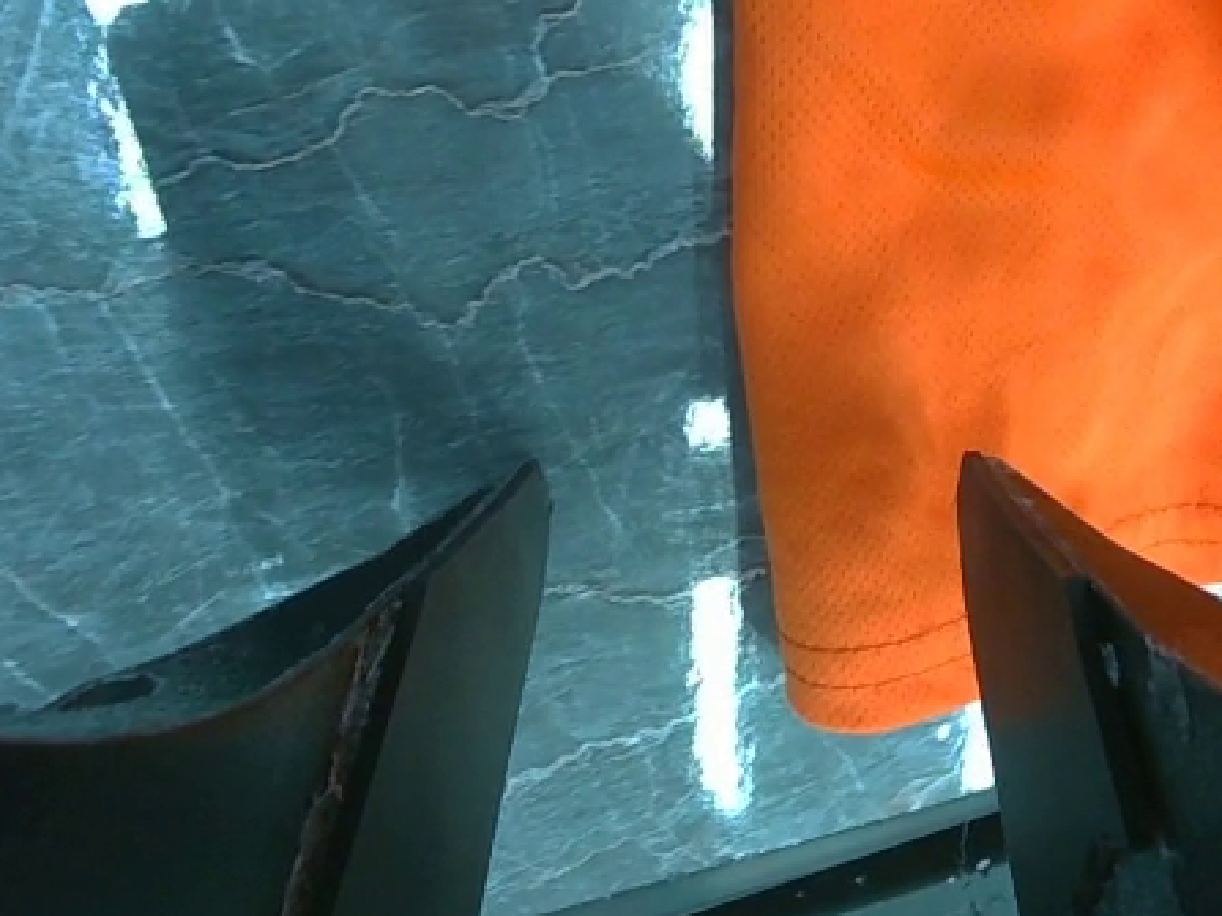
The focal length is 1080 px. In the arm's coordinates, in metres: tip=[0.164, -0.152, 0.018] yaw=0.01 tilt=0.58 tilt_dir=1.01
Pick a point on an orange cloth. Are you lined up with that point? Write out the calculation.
Orange cloth: pixel (1176, 170)
Spot straight below the gripper: (720, 449)
Offset right in the image ≈ 0.070 m
Offset up in the image ≈ 0.038 m
Image right, in the arm's axes = (cos(yaw), sin(yaw)) = (cos(0.01), sin(0.01)) = (1.000, 0.010)
Image up, in the arm's axes = (-sin(yaw), cos(yaw)) = (-0.010, 1.000)
Move = offset right × image right + offset up × image up = 0.070 × (1.000, 0.010) + 0.038 × (-0.010, 1.000) = (0.070, 0.039) m
New position = tip + move = (0.164, -0.152) + (0.070, 0.039) = (0.234, -0.113) m
Distance to move = √(0.070² + 0.039²) = 0.080 m
Lined up (within 0.02 m)? 0.080 ≥ 0.02, so no
